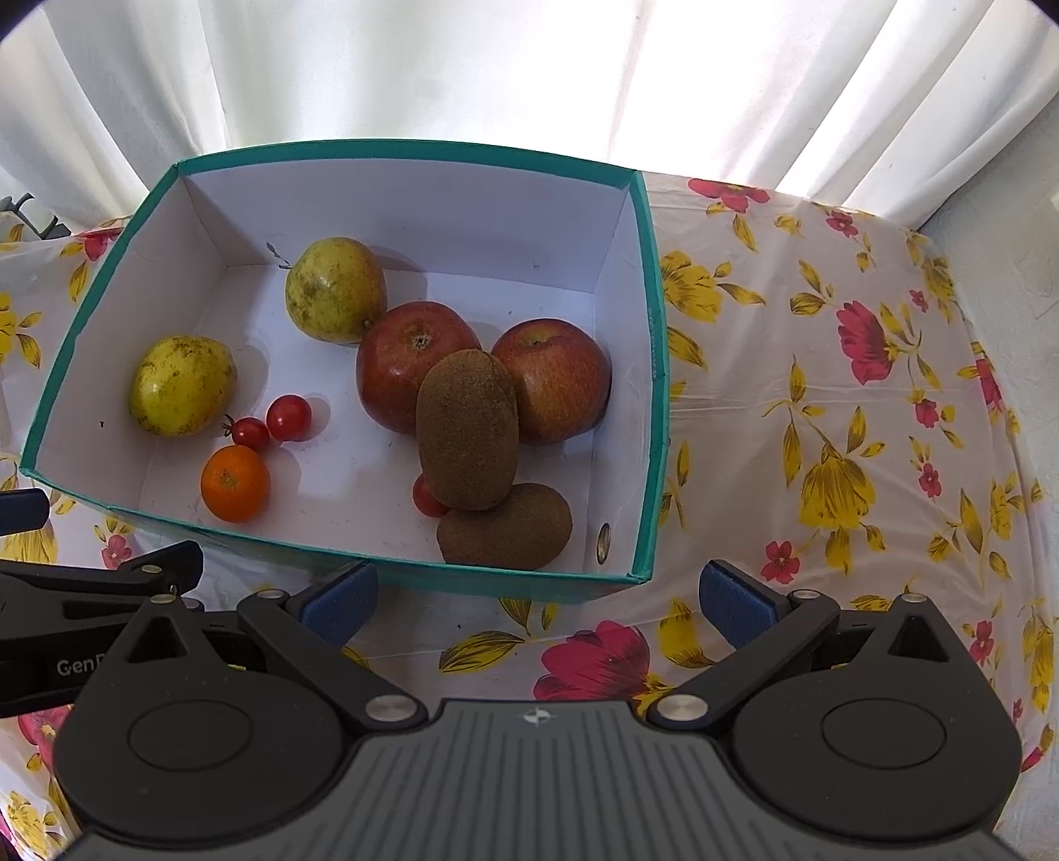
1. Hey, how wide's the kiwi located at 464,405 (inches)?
Around 1.8 in across.
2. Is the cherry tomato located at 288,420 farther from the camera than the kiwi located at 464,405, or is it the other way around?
That would be the cherry tomato.
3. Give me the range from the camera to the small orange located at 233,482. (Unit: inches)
8.7 in.
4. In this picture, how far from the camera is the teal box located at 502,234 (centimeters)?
It's about 28.2 cm away.
